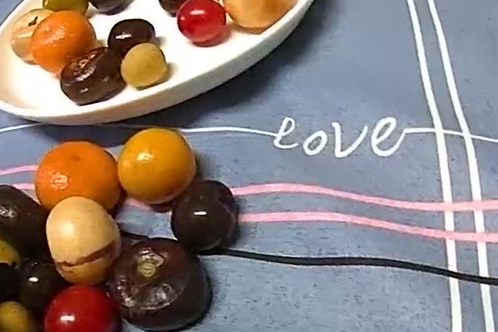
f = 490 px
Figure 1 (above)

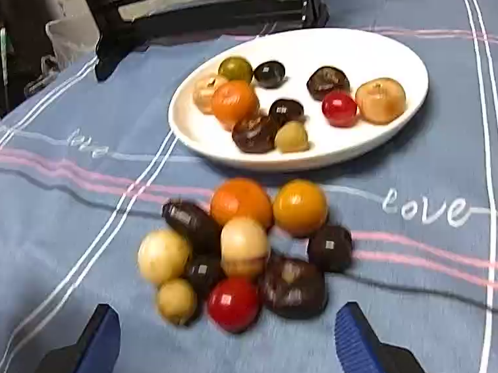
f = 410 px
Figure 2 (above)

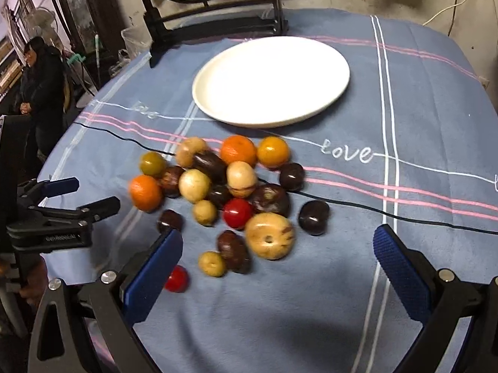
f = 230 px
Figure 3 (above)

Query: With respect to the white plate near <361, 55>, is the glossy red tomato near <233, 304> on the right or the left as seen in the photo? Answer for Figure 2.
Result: left
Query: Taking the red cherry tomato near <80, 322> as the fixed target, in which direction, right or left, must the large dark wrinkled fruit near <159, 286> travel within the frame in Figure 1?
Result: left
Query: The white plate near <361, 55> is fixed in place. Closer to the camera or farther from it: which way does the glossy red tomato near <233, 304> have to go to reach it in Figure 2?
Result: farther
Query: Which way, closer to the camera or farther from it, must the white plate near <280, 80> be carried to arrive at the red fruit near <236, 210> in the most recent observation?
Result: closer
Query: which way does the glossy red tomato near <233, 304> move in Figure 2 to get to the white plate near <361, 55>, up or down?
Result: up
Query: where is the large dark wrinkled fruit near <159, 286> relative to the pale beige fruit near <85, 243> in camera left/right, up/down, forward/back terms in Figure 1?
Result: 1.3 inches to the right, then 0.7 inches down, then 0.2 inches back
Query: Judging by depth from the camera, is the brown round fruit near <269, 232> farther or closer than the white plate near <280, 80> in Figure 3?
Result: closer
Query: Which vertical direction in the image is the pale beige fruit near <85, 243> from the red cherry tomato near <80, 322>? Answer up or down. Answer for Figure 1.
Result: up
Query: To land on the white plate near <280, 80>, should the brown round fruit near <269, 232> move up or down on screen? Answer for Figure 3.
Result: up
